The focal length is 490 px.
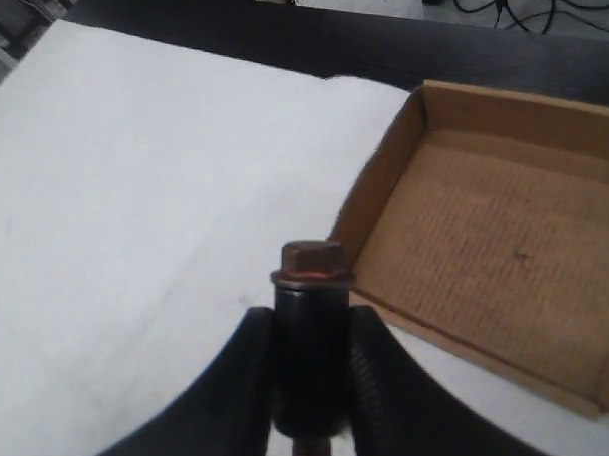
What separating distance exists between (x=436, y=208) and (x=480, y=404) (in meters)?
0.108

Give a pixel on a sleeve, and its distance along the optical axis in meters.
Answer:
(311,376), 0.106 meters

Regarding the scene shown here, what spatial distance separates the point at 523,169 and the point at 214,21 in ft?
0.991

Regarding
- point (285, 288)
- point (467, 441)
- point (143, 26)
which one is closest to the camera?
point (467, 441)

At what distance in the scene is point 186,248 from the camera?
346 millimetres

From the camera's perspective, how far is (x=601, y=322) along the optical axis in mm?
237

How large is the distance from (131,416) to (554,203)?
27.7 centimetres

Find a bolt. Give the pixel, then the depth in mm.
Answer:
(311, 259), 109 mm

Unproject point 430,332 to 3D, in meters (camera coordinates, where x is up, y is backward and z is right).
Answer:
(-0.052, -0.248, 0.063)

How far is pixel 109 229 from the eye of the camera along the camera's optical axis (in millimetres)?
379

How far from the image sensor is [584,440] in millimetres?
224

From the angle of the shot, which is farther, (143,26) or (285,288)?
(143,26)

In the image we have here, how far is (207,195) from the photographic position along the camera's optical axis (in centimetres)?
35.9

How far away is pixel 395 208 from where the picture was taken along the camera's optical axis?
0.299 metres

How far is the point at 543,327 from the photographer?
0.805 ft

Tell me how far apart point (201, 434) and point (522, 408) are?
0.213 metres

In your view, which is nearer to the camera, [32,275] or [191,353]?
[191,353]

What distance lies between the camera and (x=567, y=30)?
111.0cm

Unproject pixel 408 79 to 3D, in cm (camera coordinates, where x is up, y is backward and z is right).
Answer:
(10.3, -33.7, 7.3)
